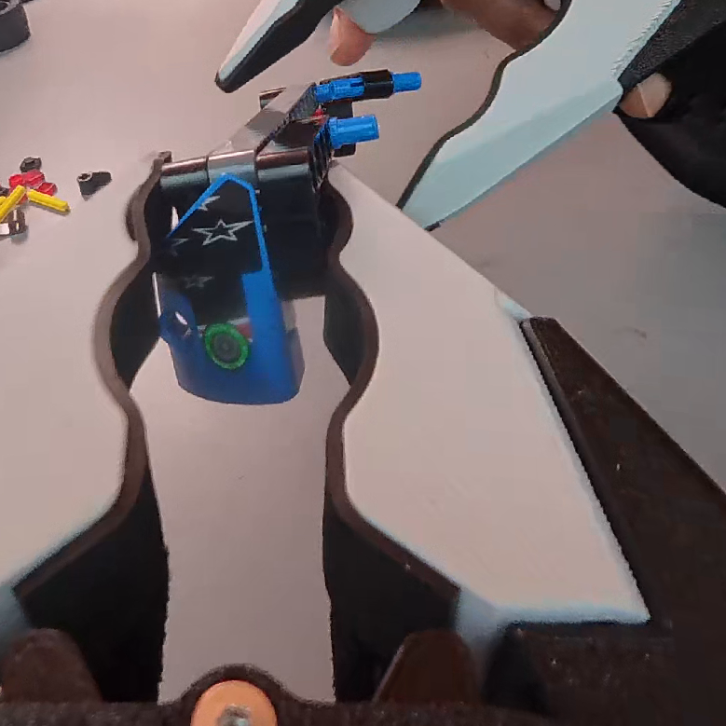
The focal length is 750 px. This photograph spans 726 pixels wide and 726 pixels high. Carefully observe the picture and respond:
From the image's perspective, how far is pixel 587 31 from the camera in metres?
0.174

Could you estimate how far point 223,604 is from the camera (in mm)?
204

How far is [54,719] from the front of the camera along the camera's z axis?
0.054m

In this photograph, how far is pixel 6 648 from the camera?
6.4 cm

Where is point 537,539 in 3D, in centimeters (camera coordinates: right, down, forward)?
(1.5, 1.5, 7.5)

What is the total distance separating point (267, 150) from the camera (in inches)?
4.48

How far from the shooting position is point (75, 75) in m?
0.396

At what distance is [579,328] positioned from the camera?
0.878ft

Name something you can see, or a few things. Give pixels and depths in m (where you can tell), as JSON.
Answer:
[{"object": "long brick assembly", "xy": [236, 280], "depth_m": 0.117}, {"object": "grey tabletop", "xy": [720, 465]}]

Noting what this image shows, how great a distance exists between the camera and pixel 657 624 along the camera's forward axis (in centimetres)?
7.1
